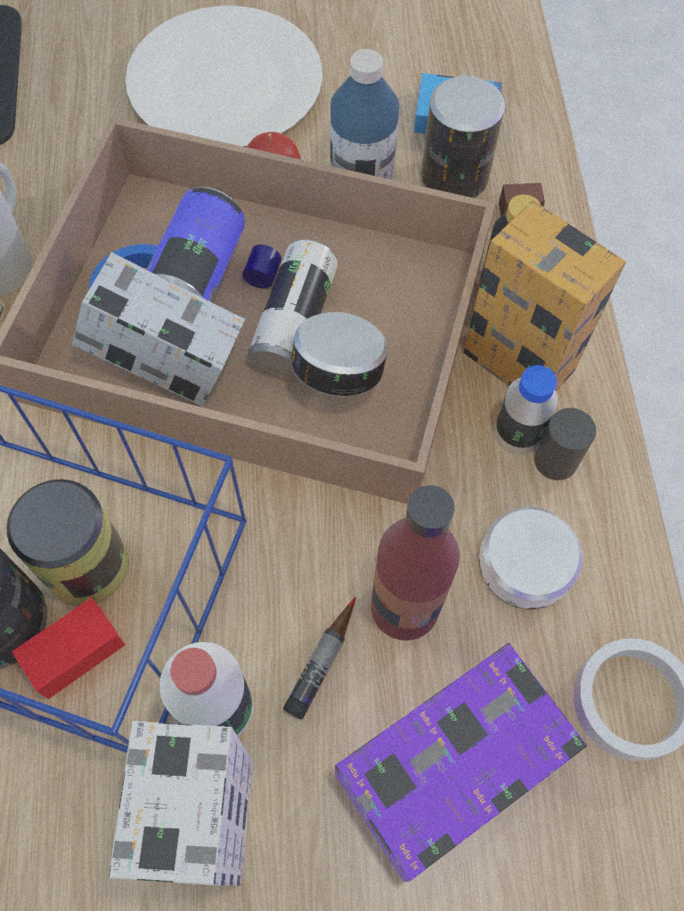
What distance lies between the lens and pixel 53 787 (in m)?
0.73

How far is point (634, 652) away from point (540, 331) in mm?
283

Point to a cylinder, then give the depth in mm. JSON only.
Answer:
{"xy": [565, 443], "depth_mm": 791}

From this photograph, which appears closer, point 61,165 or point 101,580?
point 101,580

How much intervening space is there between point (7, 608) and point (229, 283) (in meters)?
0.40

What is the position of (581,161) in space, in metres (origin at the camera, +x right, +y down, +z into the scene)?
(0.504, -0.620, 1.928)

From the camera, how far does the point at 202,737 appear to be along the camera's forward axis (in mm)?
575

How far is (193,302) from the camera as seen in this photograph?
2.701 feet

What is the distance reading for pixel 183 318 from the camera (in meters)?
0.81

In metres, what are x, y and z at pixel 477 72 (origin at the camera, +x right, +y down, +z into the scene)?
(0.159, -0.448, 1.070)

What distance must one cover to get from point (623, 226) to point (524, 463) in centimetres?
117.7

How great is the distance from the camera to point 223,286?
93.4cm

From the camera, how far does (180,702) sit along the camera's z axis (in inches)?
25.21

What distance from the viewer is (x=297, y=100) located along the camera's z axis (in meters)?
1.03

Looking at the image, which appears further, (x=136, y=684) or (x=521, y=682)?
(x=521, y=682)

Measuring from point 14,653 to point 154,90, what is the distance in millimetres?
650

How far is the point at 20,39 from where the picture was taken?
108.2 centimetres

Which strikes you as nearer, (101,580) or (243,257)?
(101,580)
